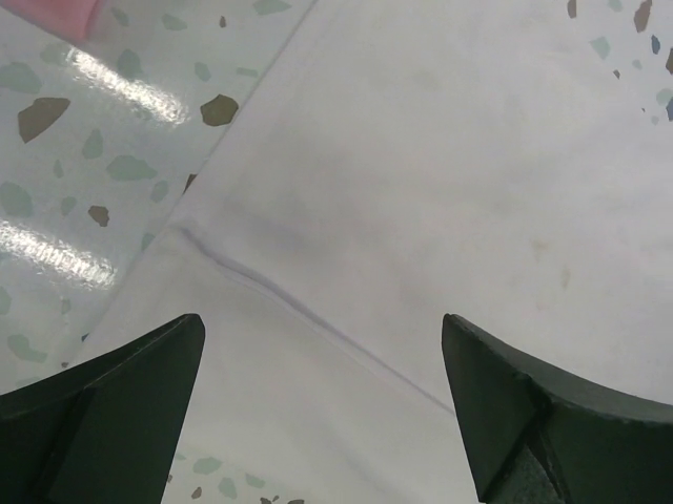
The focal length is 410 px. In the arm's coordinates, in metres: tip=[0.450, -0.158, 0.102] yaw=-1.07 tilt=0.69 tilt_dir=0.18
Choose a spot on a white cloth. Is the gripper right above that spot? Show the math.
White cloth: pixel (435, 158)
Spot straight below the gripper: (287, 269)
Offset right in the image ≈ 0.088 m
Offset up in the image ≈ 0.063 m
Image right, in the arm's axes = (cos(yaw), sin(yaw)) = (cos(-1.07), sin(-1.07)) = (0.480, -0.877)
Image up, in the arm's axes = (-sin(yaw), cos(yaw)) = (0.877, 0.480)
Move = offset right × image right + offset up × image up = 0.088 × (0.480, -0.877) + 0.063 × (0.877, 0.480) = (0.097, -0.047) m
New position = tip + move = (0.450, -0.158) + (0.097, -0.047) = (0.547, -0.205) m
Length of the move = √(0.097² + (-0.047)²) = 0.108 m
Lined up (within 0.02 m)? 0.108 ≥ 0.02, so no
